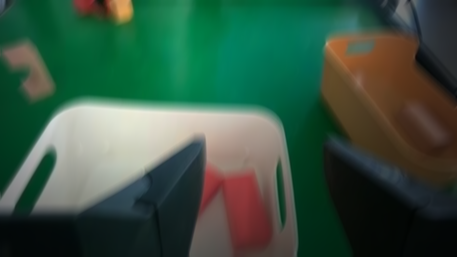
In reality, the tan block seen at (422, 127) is 0.038 meters wide.
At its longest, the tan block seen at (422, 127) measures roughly 0.067 meters.
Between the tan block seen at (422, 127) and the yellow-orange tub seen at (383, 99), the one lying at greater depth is the yellow-orange tub.
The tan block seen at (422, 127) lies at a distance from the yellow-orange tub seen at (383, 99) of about 0.074 meters.
